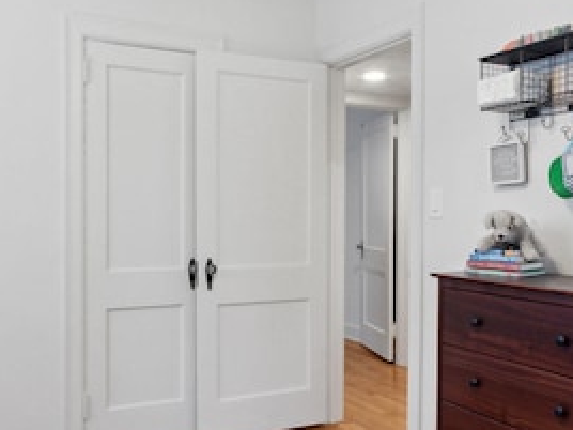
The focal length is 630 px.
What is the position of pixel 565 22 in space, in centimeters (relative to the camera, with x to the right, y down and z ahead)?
(95, -66, 216)

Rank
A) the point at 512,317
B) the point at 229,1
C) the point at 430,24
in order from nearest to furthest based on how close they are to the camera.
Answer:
the point at 512,317 → the point at 430,24 → the point at 229,1

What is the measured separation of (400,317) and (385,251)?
571mm

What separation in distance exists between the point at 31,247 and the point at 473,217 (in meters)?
1.97

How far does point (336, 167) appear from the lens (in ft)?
11.7

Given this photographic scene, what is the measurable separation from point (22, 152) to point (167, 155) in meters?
0.68

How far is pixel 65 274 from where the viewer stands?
2.95 m

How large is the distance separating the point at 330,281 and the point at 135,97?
1.44 meters

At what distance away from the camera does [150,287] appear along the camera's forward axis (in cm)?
316

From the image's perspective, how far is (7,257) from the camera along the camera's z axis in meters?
2.85

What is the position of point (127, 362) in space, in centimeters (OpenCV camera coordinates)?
(-79, 73, 312)

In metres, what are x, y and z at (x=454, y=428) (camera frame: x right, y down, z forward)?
(0.56, 0.71, 2.09)

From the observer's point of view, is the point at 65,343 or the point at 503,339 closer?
the point at 503,339

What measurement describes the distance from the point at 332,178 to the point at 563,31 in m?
1.72

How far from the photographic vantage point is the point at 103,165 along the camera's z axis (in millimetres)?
3048

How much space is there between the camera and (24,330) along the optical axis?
9.46ft

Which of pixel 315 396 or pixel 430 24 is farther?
pixel 315 396

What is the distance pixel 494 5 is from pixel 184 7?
1.58 metres

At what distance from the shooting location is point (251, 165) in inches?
131

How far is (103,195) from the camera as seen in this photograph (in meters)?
3.05

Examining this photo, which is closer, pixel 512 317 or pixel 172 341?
pixel 512 317

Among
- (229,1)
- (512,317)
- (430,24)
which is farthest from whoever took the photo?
(229,1)

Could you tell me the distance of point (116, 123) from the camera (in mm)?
3086
